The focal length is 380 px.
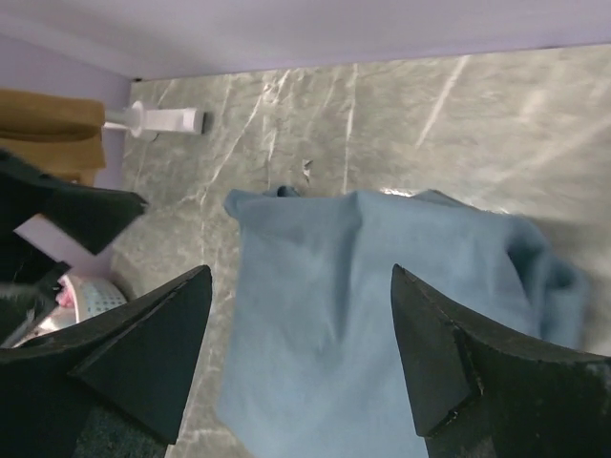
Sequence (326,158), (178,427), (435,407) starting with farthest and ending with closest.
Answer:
(326,158)
(178,427)
(435,407)

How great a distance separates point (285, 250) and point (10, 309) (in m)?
0.21

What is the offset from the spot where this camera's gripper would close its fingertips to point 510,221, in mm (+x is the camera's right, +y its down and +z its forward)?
(106, -21, 41)

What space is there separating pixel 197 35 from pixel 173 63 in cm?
14.9

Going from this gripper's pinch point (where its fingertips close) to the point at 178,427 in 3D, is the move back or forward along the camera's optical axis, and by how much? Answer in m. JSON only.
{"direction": "back", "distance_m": 0.036}

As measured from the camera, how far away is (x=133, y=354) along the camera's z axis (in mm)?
85

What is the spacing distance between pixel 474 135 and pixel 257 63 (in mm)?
244

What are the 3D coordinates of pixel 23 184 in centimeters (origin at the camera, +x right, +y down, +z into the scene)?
(-19.7, -2.9, 25.2)

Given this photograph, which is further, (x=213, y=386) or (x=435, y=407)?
(x=213, y=386)

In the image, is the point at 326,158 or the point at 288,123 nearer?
the point at 326,158

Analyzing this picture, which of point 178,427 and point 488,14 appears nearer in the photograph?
point 178,427

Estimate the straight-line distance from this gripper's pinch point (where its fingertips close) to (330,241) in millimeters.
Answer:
155

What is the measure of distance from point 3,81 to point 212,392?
525mm

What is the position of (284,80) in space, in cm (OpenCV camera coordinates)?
(-2.7, -13.9, 35.4)

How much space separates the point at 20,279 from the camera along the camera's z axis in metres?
0.26

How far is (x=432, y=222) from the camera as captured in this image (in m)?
0.24

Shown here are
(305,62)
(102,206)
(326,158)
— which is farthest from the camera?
(305,62)

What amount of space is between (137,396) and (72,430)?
0.02 m

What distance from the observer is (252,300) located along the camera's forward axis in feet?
1.25

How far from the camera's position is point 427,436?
0.10 m

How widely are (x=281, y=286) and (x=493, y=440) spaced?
289 millimetres

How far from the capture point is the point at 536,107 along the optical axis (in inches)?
7.91

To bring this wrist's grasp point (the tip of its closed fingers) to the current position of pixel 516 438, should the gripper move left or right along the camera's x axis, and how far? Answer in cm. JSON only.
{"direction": "right", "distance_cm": 3.8}

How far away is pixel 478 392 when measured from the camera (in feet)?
0.22

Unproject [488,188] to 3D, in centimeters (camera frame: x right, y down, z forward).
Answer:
(10.2, -2.3, 21.8)

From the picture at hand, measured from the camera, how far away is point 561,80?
0.19 metres

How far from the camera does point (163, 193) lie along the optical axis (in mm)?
544
